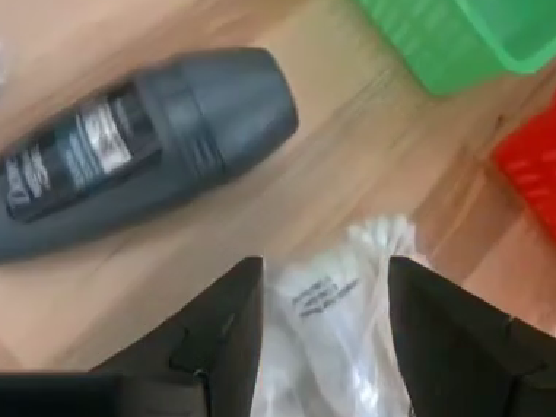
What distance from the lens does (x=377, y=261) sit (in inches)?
7.13

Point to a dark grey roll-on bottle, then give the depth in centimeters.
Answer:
[130,147], 13.8 centimeters

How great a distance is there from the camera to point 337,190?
18.8 centimetres

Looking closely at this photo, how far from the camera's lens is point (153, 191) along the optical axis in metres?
0.142

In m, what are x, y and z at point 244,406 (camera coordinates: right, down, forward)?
(-0.006, 0.034, 0.082)

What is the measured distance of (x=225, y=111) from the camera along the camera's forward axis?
0.140 metres

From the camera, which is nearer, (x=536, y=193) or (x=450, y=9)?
(x=450, y=9)

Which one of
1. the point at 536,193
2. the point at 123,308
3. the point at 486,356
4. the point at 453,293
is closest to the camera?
the point at 486,356

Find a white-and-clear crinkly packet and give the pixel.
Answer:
(329, 337)

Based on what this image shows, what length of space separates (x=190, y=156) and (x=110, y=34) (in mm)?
76

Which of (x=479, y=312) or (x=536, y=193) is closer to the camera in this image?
(x=479, y=312)

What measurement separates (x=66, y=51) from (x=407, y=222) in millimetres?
147

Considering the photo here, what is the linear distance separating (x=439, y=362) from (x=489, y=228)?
5.47 inches

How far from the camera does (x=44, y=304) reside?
0.159 metres

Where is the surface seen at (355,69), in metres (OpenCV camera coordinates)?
(0.033, -0.060, 0.200)

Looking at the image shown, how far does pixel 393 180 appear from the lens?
0.639 ft

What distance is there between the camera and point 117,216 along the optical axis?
5.67 inches

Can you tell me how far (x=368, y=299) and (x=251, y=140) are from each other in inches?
2.89

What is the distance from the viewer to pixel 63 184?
0.460 feet
